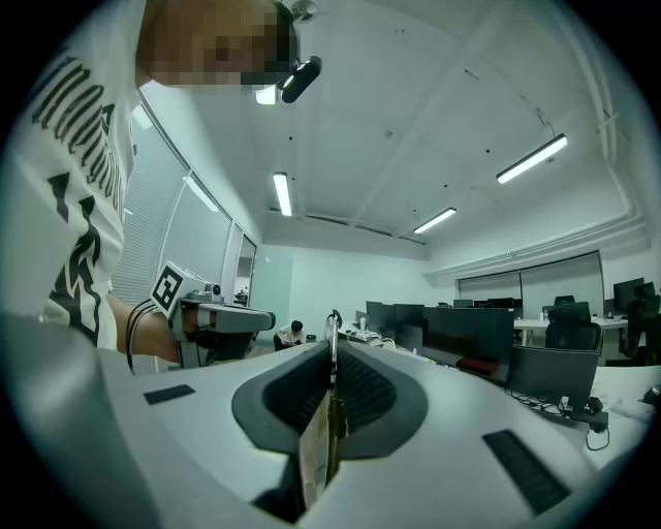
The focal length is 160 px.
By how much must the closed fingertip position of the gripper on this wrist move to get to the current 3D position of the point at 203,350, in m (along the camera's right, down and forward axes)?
(-0.176, 0.070, 0.060)

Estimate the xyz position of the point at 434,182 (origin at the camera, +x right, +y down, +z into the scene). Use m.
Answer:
(2.025, -1.630, 2.578)

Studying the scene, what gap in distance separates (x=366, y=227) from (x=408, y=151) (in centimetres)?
260.0

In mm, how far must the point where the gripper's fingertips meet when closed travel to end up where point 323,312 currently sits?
3808

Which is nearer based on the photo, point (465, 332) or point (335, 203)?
point (465, 332)

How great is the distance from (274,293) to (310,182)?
271.1cm

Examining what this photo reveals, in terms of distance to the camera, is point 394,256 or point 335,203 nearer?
point 335,203

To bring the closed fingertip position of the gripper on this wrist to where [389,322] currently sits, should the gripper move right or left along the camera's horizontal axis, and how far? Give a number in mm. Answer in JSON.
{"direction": "right", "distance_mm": 618}

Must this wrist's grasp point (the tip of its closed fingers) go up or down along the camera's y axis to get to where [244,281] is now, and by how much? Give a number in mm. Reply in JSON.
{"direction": "down", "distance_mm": 333}

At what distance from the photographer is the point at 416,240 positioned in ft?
15.82

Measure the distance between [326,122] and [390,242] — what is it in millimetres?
3649

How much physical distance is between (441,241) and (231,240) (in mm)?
5393

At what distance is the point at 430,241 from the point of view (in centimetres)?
468.3

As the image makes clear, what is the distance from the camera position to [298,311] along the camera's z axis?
364.2cm

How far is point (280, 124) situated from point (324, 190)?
1.74 meters

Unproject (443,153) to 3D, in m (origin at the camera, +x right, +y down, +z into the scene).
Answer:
(1.808, -1.806, 1.902)

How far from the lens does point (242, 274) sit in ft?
9.93

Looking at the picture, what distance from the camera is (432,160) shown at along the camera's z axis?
2.11m

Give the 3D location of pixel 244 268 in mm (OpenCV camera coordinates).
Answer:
(-1907, 89, 3094)

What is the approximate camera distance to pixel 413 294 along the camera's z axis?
4280mm

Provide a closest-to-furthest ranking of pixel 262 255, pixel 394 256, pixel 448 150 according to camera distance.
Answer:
pixel 448 150 → pixel 262 255 → pixel 394 256

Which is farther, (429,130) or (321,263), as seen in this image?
(321,263)

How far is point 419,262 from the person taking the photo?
460.9 centimetres

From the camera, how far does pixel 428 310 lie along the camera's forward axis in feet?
3.21

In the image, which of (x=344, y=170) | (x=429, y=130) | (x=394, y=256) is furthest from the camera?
(x=394, y=256)

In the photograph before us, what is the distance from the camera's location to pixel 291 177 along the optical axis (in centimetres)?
304.7

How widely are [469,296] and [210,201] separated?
5824 millimetres
